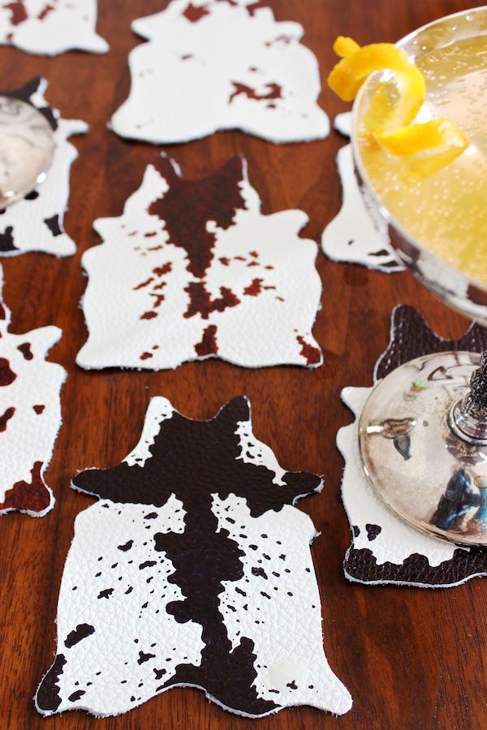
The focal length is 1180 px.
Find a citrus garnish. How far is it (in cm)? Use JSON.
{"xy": [396, 105], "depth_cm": 35.0}
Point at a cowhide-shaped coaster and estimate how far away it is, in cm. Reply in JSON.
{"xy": [191, 577], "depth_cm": 39.0}
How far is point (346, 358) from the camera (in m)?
0.448
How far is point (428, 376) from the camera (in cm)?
44.2
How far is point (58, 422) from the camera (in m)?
0.426
